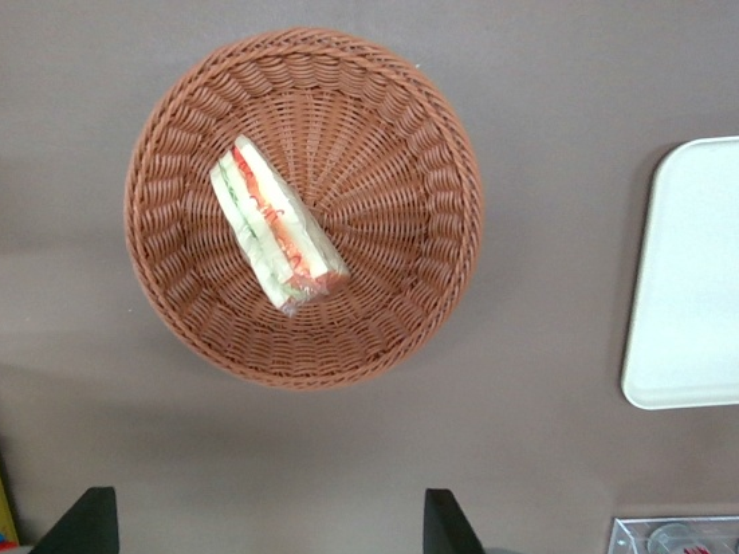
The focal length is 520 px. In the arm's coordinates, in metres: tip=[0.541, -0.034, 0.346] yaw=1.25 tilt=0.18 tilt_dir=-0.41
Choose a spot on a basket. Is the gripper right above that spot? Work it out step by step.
Basket: at (417, 161)
Where the gripper would land: (298, 299)
Gap right in the image ≈ 0.099 m
Gap up in the image ≈ 0.089 m
Image right, in the arm's axes = (cos(yaw), sin(yaw)) = (cos(1.25), sin(1.25)) = (0.315, 0.949)
Image up, in the arm's axes = (-sin(yaw), cos(yaw)) = (-0.949, 0.315)
Move = gap right * image right + gap up * image up = 0.099 * (0.315, 0.949) + 0.089 * (-0.949, 0.315) = (-0.053, 0.122) m
New position = tip + move = (0.541, -0.034) + (-0.053, 0.122) = (0.488, 0.088) m
Length of the move = sqrt((-0.053)^2 + 0.122^2) = 0.133 m
Lined up (within 0.02 m)? 0.133 >= 0.02, so no
